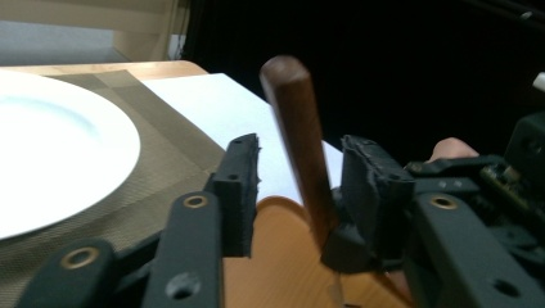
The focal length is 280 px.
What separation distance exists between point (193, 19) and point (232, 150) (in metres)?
1.563

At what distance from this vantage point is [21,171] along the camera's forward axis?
0.238 meters

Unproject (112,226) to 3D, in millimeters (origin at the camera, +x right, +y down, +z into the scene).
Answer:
(-136, 62, 236)

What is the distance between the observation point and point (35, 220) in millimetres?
184

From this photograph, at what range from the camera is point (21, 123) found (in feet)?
0.895

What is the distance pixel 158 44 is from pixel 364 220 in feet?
6.578

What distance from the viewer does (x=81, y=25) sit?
133.4cm

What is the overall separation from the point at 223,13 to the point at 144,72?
1018 mm

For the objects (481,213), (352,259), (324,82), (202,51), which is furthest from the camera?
(202,51)

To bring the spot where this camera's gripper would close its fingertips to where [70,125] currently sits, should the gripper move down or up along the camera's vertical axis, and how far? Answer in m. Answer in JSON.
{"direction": "up", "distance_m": 0.032}

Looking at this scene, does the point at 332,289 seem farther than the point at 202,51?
No

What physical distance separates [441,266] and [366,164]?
40 millimetres

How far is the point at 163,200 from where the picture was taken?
278mm

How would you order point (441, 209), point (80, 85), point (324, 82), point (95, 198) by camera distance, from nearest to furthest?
1. point (441, 209)
2. point (95, 198)
3. point (80, 85)
4. point (324, 82)

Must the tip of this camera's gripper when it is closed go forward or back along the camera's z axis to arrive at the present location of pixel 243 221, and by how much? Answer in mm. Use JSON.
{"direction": "back", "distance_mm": 31}

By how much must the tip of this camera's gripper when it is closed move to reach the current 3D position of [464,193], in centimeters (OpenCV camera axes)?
(9.2, 1.9, 3.5)

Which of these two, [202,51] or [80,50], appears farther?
[80,50]

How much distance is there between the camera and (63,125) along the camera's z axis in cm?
28.7

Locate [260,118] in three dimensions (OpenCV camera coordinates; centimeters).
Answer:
(-2.2, -6.3, 49.4)

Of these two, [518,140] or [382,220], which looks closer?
[382,220]

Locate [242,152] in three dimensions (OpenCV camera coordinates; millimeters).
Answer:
(-10, -1, 95)

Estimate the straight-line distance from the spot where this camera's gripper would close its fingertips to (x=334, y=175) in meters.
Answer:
0.335

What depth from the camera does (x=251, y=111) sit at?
505mm

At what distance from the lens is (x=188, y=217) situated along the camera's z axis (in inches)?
2.67

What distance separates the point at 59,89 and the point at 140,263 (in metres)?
0.317

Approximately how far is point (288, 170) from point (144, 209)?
20.0 cm

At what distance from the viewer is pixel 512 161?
5.95 inches
